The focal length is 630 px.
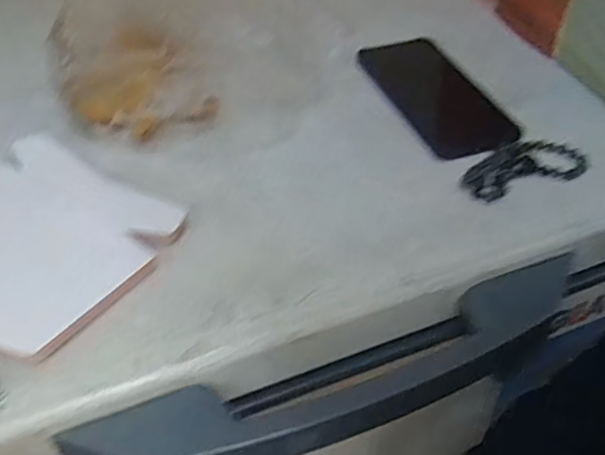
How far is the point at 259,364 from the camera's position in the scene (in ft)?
1.24

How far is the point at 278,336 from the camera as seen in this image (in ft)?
1.23

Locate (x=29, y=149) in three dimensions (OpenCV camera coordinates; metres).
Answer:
(-0.204, -0.059, 0.470)

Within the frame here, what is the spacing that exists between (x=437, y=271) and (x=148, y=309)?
0.18 meters

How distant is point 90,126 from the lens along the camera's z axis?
0.49m

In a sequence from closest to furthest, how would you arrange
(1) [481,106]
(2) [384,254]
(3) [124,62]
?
(2) [384,254]
(3) [124,62]
(1) [481,106]

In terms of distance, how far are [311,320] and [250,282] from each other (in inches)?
1.85

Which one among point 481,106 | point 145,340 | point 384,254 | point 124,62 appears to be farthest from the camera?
point 481,106

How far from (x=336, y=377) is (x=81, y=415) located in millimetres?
161

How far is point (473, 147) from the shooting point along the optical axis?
19.58 inches

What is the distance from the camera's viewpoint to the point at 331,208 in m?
0.45

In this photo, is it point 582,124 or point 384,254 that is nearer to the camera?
point 384,254

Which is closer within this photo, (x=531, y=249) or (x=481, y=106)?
(x=531, y=249)

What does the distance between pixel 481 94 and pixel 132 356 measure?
1.216ft

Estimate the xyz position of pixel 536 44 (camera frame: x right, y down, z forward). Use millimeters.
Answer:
(231, -180, 620)

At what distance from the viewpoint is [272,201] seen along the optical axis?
1.483ft

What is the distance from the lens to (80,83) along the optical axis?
0.49 meters

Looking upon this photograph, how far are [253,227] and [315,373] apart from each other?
0.353 feet

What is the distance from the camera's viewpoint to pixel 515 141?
0.50 m

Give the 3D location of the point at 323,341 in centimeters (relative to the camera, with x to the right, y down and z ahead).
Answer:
(1.3, 7.1, 39.0)

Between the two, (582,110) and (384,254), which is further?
(582,110)

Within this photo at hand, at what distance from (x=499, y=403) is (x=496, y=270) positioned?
0.17 meters

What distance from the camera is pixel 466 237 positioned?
1.422ft
